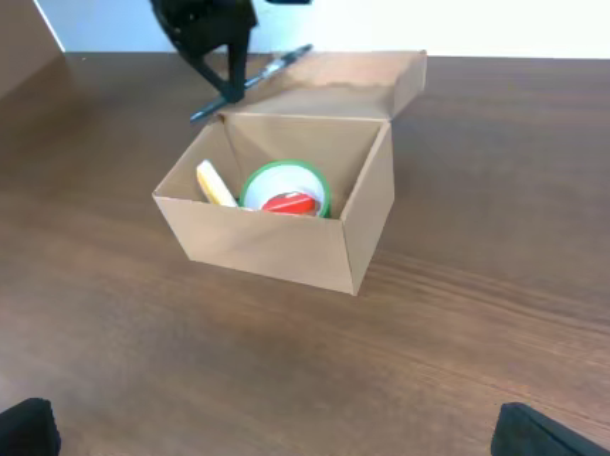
**Question:** What lateral offset do the fingertips have to make up to be aligned with the tape roll at (288,176)? Answer in a sentence.
**Answer:** The lateral offset of the tape roll at (288,176) from the gripper fingertips is 0.9 centimeters right.

**Question:** The tape roll at (288,176) — how far ahead of the fingertips along the approach axis? Answer in a sentence.
**Answer:** Ignoring sideways offset, the tape roll at (288,176) is ahead of the fingertips along the gripper's axis by 38.8 centimeters.

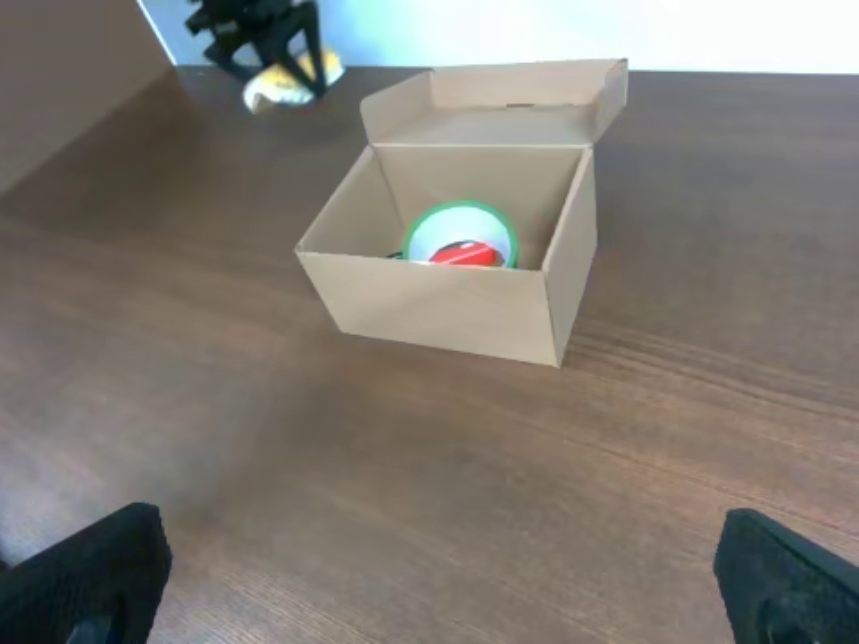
**Question:** What lateral offset do the fingertips have to make up to be aligned with the tape roll at (459,222)? Answer in a sentence.
**Answer:** The lateral offset of the tape roll at (459,222) from the gripper fingertips is 0.9 centimeters right.

**Question:** The tape roll at (459,222) — how far ahead of the fingertips along the approach axis? Answer in a sentence.
**Answer:** Ignoring sideways offset, the tape roll at (459,222) is ahead of the fingertips along the gripper's axis by 38.6 centimeters.

